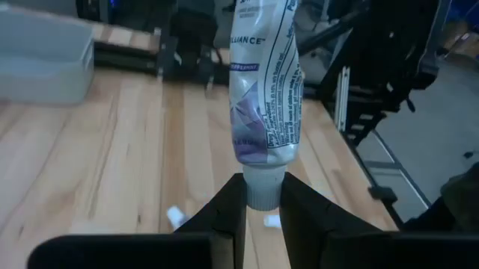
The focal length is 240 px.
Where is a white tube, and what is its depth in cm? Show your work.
Position in the image: (267, 97)
Opposite edges: (230, 105), (301, 105)
Apparent size = 301 − 230 = 71 px
Real size ≈ 2.6 cm
Distance = focal length × real size / apparent size = 240 × 2.6 / 71 = 8.8 cm
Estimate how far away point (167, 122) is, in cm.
43.6
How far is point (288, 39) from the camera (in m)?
0.080
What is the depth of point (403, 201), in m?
1.585
